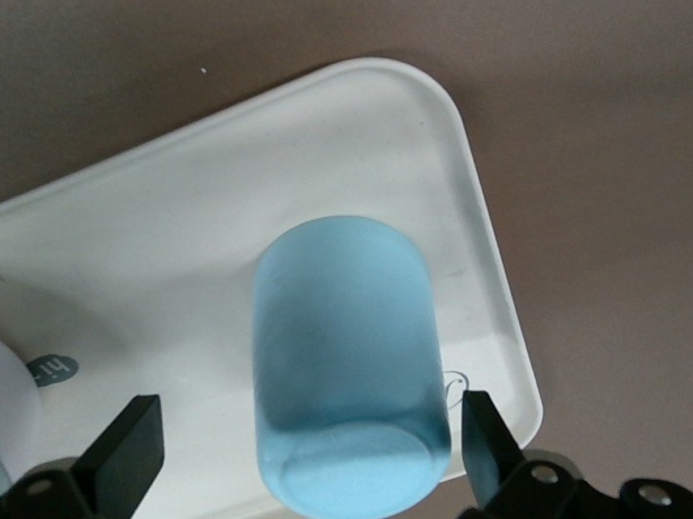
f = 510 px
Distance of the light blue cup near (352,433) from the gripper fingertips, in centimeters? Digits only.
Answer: 3.2
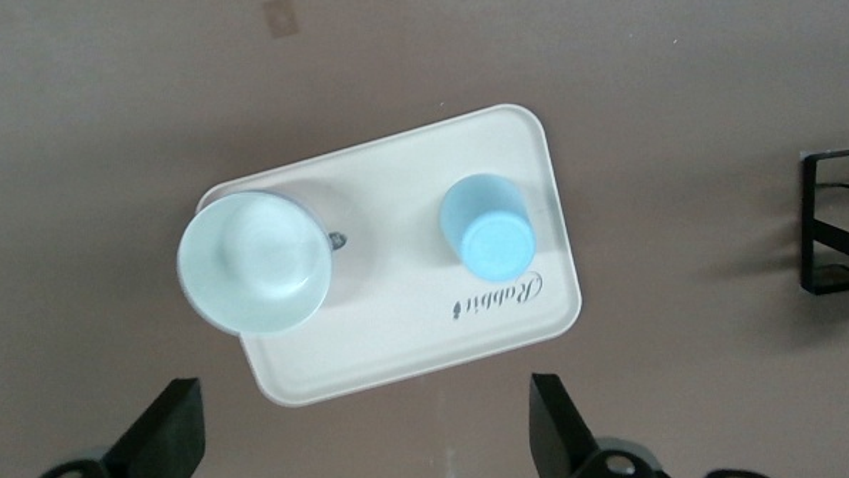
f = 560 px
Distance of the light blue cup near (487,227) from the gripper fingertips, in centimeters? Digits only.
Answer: 24.2
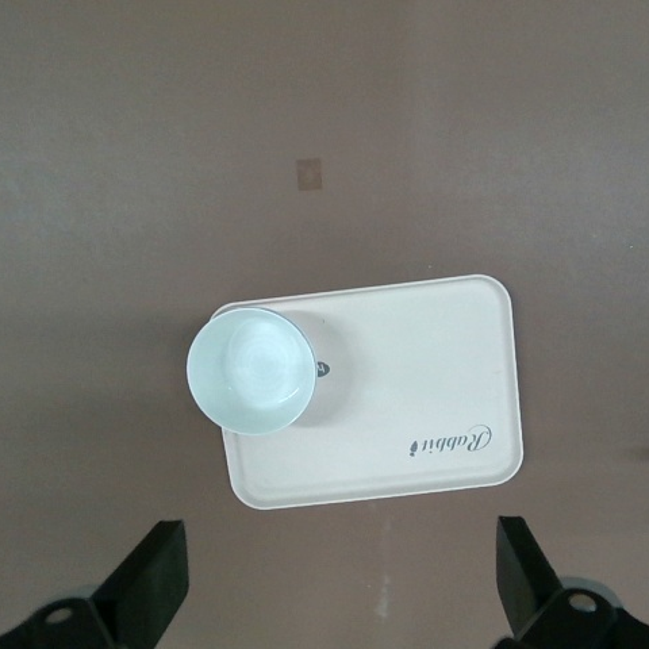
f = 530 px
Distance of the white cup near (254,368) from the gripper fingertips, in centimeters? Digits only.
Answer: 37.6
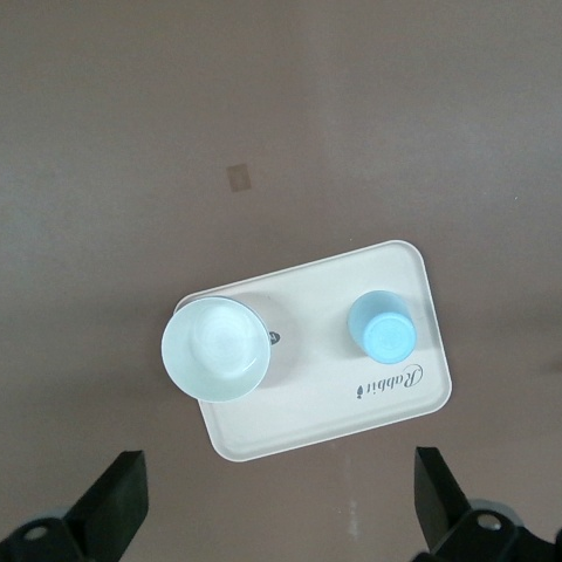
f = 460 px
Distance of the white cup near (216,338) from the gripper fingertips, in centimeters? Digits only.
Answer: 38.6
